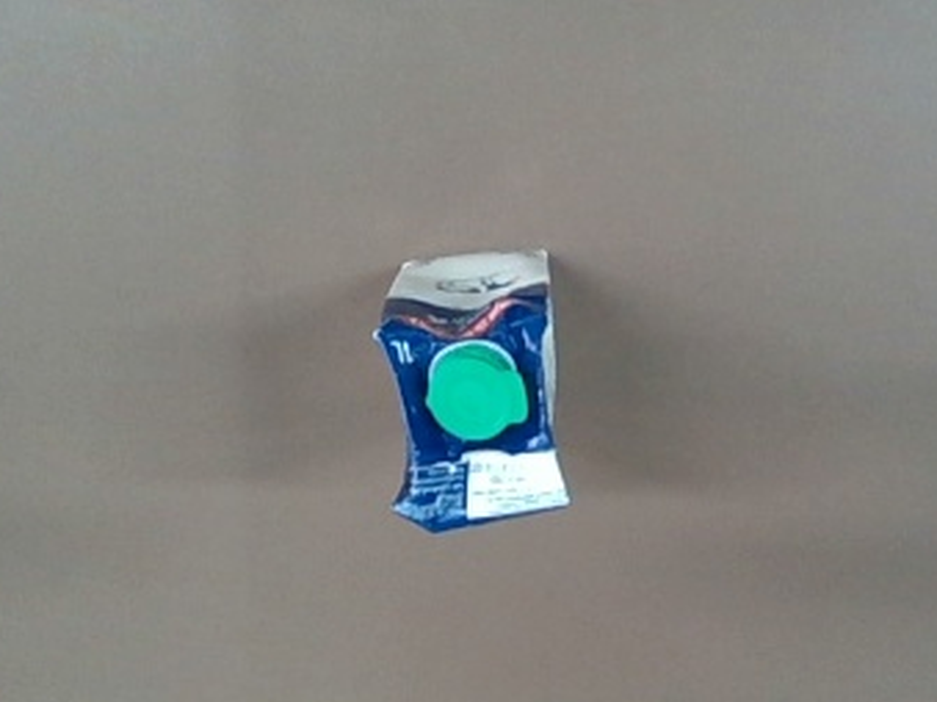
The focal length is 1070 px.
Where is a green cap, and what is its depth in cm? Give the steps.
Location: (474, 382)
Endpoints: (451, 345), (496, 434)
Size in pixels = √((496 − 451)² + (434 − 345)²) = 100 px
True size ≈ 3.4 cm
Depth = focal length × true size ÷ size in pixels = 1070 × 3.4 ÷ 100 = 36.4 cm
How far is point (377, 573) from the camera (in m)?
0.60
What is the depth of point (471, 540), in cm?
59.4
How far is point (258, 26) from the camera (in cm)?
51.1
